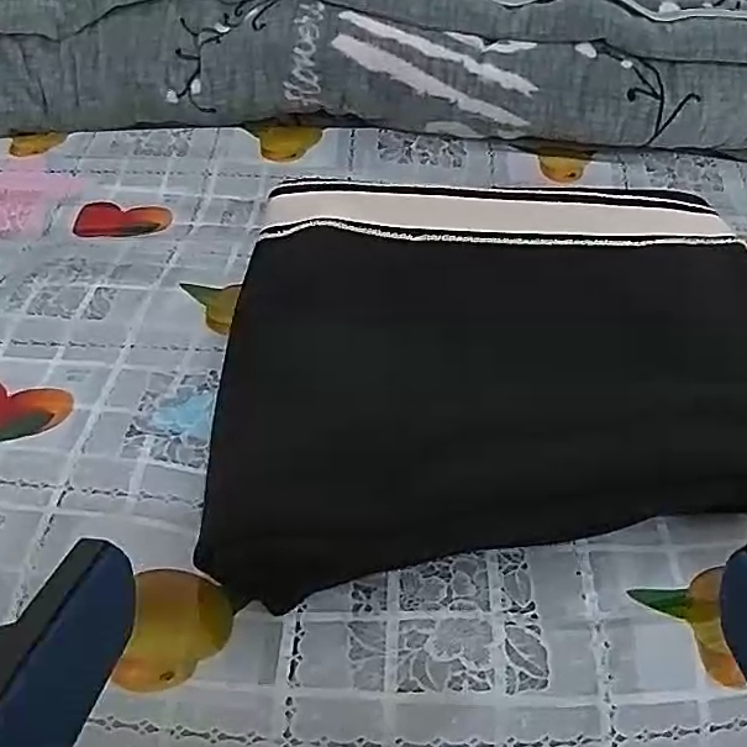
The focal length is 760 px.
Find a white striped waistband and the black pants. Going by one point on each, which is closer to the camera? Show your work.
White striped waistband: at (500, 219), depth ≈ 48.4 cm
Black pants: at (514, 395), depth ≈ 36.1 cm
Comparison: 36.1 < 48.4
Answer: black pants
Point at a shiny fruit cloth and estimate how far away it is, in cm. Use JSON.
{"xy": [477, 727], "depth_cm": 25.9}
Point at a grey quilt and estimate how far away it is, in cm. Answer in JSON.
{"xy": [220, 36], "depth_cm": 64.9}
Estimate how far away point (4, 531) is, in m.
0.31
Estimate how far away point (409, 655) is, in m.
0.28
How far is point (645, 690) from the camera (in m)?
0.27
